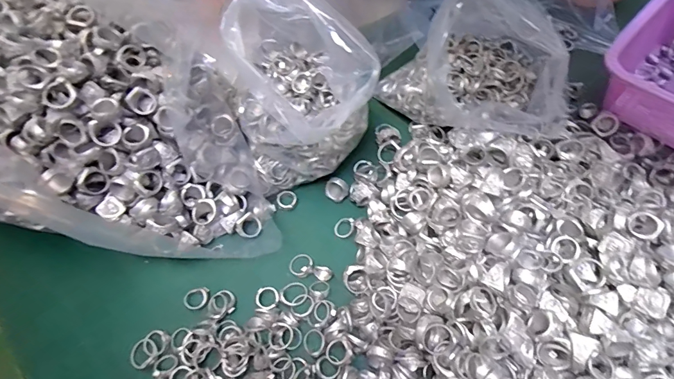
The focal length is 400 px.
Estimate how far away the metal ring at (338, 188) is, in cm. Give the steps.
Endpoints: (337, 177), (337, 202)
Actual size ≈ 2.8 cm
Apparent size = 202 - 177 = 25 px
Depth = focal length · actual size / apparent size = 400 · 2.8 / 25 = 44.8 cm
